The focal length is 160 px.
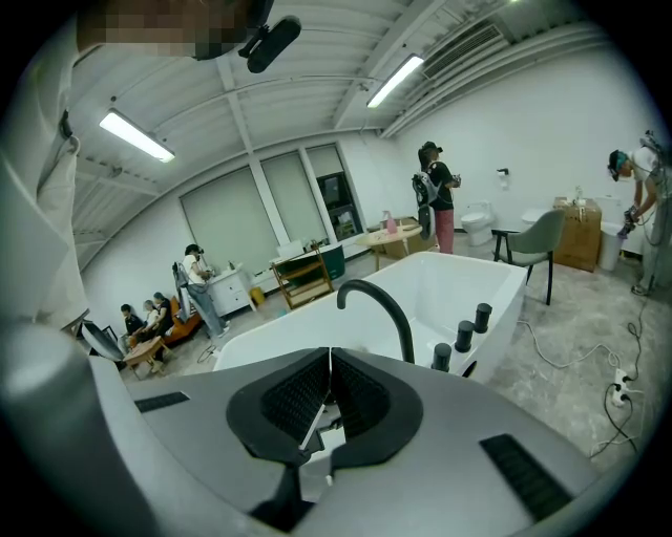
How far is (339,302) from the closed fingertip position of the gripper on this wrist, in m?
0.291

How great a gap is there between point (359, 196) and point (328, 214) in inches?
30.40

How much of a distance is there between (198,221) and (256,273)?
1519 mm

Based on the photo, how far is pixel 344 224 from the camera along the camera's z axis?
3.274 meters

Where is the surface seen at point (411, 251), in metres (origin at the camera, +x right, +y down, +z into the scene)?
(1.226, -0.291, 2.386)

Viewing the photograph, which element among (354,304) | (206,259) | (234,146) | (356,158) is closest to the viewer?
(354,304)

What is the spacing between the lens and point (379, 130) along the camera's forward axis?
9.407ft

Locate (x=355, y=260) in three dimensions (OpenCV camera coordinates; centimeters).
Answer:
(43.8, -18.1, 326.7)

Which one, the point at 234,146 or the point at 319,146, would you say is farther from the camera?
the point at 319,146

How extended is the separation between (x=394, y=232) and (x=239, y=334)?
229.5 cm

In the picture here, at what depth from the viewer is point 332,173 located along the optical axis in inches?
116.22

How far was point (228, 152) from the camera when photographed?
2051 mm

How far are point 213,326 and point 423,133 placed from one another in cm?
511.5

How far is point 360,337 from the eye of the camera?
3.154 ft

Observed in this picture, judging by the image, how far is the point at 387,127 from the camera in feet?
9.187

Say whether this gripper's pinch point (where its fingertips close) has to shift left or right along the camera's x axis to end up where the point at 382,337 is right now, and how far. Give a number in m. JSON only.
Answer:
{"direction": "right", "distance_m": 0.335}

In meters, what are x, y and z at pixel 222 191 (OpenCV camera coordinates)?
(-2.080, -1.449, 2.418)

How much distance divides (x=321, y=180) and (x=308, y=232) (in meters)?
1.080

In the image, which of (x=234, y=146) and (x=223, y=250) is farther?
(x=223, y=250)

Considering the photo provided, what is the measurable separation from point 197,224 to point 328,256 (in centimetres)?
256.4

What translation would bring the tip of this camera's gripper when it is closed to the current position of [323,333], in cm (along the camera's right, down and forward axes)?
(-5.4, 32.2, 79.0)

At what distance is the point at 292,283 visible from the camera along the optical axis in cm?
252.0

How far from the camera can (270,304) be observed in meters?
2.531

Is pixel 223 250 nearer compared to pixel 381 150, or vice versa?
pixel 223 250

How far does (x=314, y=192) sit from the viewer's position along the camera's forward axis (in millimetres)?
2851

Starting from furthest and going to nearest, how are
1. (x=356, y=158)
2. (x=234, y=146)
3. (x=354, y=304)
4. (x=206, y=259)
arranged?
1. (x=356, y=158)
2. (x=206, y=259)
3. (x=234, y=146)
4. (x=354, y=304)

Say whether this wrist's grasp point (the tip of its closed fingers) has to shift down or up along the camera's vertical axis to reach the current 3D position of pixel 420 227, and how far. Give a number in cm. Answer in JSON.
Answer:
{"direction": "up", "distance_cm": 40.1}
